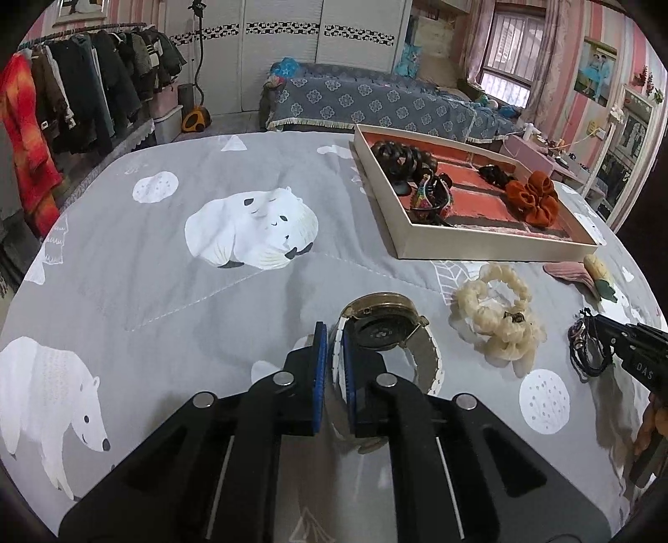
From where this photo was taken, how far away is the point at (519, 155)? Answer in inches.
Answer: Roughly 55.7 in from the viewpoint.
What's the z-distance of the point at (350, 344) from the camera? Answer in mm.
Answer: Estimated at 98 mm.
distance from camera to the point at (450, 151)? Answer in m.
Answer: Estimated at 0.367 m.
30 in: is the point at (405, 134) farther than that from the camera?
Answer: no
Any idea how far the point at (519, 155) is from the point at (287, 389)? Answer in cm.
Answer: Close to 212.1 cm.
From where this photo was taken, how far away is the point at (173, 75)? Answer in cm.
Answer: About 144.6 cm from the camera.
